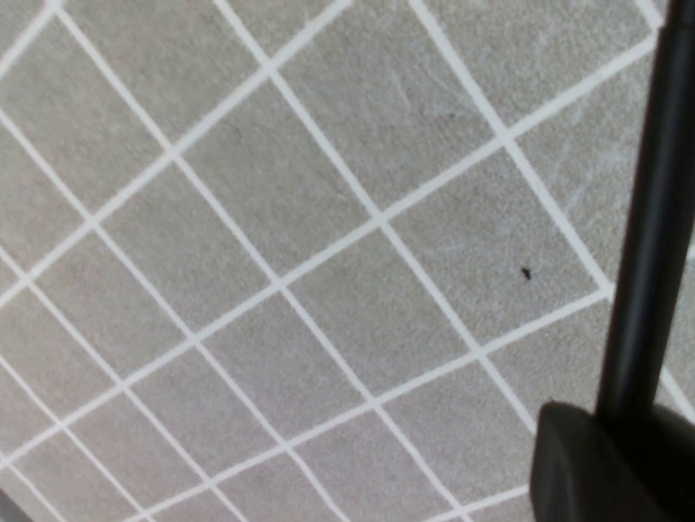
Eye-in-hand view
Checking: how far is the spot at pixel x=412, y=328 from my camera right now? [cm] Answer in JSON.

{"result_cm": 20.6}

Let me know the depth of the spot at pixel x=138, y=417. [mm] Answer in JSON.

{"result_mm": 249}

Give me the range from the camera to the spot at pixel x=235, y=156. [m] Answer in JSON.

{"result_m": 0.200}

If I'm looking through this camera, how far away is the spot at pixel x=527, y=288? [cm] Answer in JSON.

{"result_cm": 19.1}

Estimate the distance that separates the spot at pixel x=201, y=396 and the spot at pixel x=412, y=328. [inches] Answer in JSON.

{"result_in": 3.3}

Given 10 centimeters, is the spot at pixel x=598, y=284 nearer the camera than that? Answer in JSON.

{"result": false}

